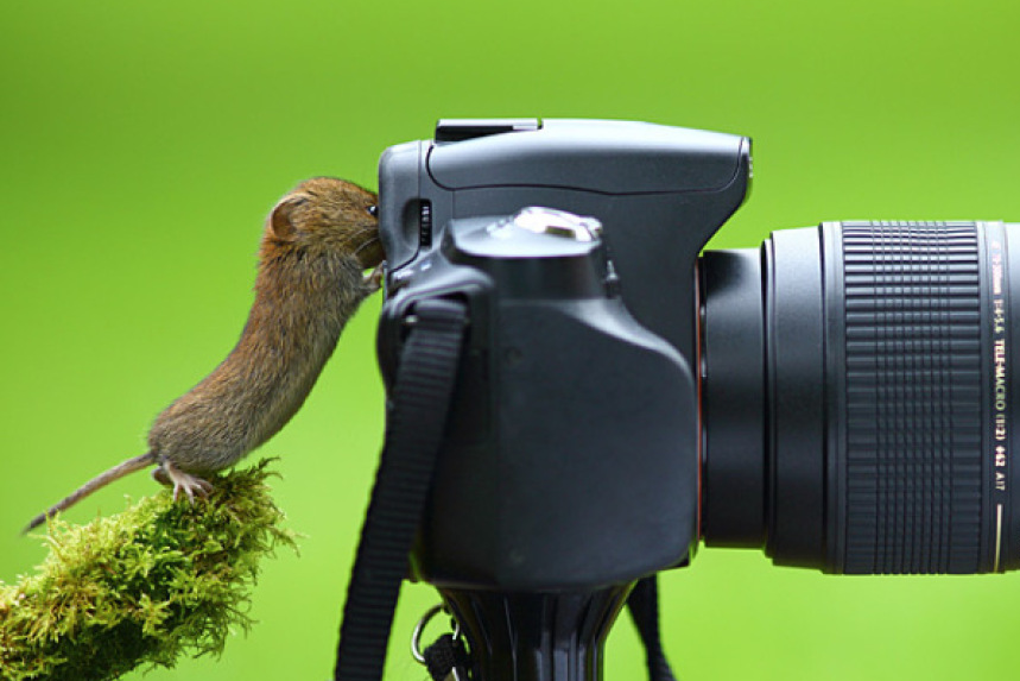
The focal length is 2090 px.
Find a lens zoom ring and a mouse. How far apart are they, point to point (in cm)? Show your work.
Lens zoom ring: pixel (914, 397), depth ≈ 45.6 cm
Mouse: pixel (268, 342), depth ≈ 47.3 cm
Gap across the image ≈ 14.5 cm
Depth gap = 47.3 − 45.6 = 1.7 cm
Straight-line distance = √(gap across the image² + depth gap²) = √(14.5² + 1.7²) = 14.6 cm
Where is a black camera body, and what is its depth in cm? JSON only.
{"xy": [562, 340], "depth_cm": 41.0}
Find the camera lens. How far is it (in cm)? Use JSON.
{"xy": [980, 397], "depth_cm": 45.6}
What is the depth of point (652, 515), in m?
0.420
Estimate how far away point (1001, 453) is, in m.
0.458
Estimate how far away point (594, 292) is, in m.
0.416
